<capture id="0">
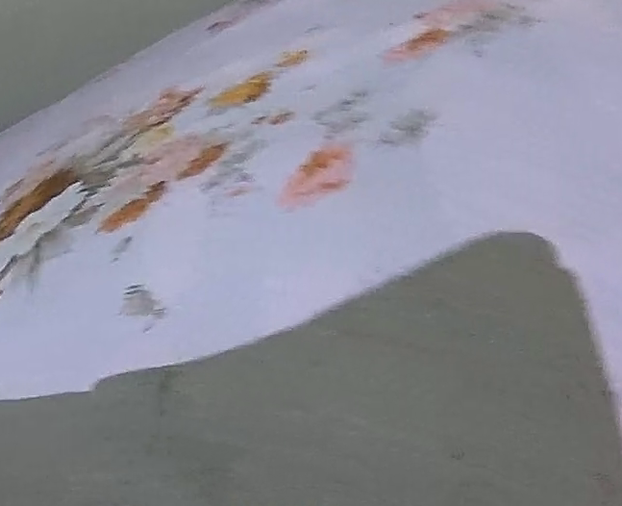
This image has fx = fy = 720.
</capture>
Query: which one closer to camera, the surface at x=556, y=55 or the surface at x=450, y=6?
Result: The surface at x=556, y=55
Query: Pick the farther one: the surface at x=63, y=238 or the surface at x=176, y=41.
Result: The surface at x=176, y=41
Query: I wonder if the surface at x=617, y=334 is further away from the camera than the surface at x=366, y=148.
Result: No
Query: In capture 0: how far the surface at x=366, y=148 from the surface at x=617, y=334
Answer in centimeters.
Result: About 24.3 cm
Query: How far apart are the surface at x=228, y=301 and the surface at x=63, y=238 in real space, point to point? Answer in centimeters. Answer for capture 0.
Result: About 26.2 cm
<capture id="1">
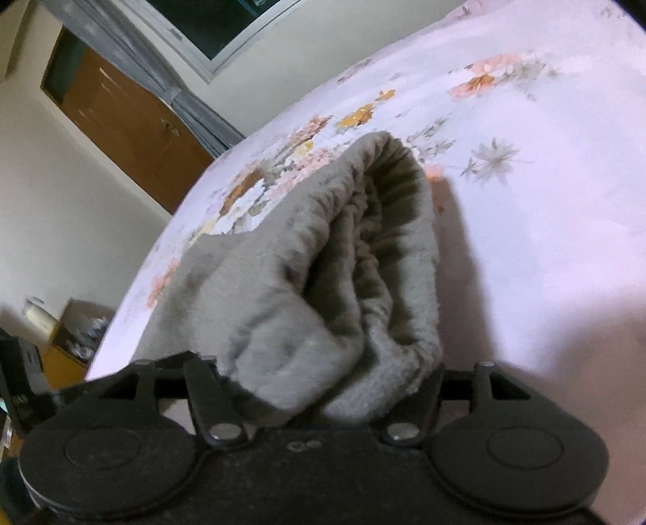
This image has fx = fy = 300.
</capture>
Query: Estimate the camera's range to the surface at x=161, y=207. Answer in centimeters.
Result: About 243.9 cm
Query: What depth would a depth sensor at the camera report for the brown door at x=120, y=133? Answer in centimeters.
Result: About 185.1 cm
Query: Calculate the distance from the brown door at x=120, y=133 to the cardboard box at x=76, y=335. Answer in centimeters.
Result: About 157.9 cm
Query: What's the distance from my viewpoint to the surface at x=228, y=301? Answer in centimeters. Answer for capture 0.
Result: About 38.9 cm
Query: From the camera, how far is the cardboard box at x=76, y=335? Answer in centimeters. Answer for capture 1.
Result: About 141.3 cm
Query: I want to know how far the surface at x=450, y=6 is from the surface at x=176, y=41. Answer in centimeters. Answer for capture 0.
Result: About 66.2 cm
